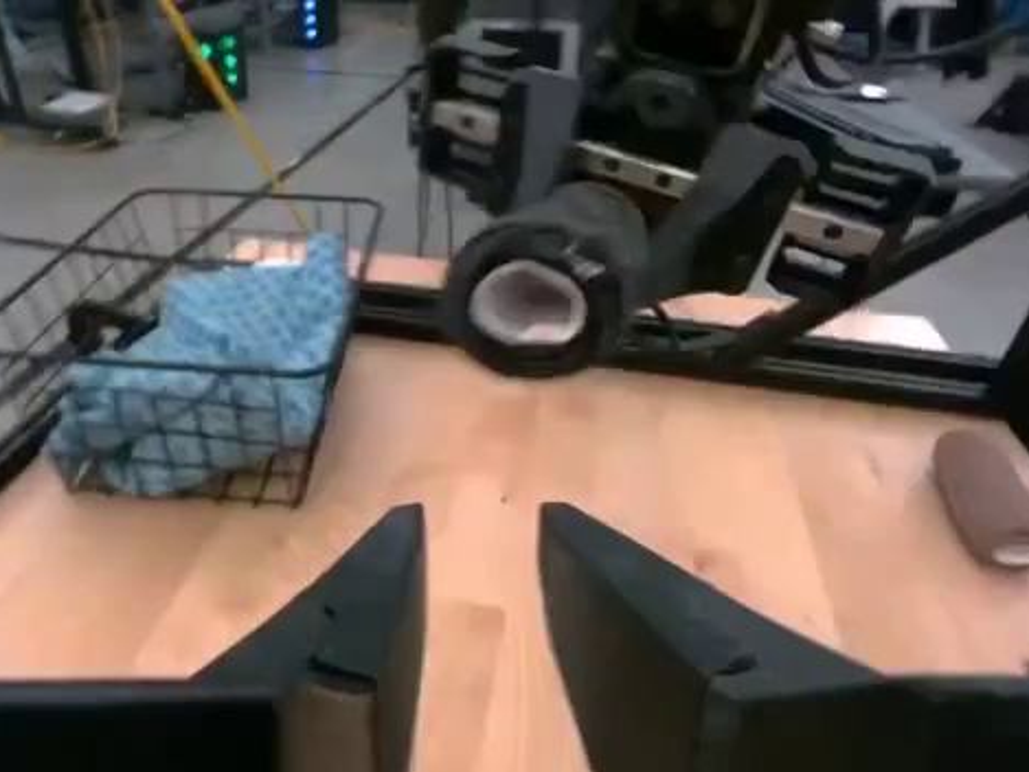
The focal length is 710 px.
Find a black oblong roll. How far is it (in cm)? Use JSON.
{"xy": [540, 270], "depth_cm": 15.8}
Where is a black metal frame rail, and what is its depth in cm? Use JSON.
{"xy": [771, 358], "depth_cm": 60.5}
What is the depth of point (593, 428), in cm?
55.0
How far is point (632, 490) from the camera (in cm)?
49.4
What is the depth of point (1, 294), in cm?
249.5
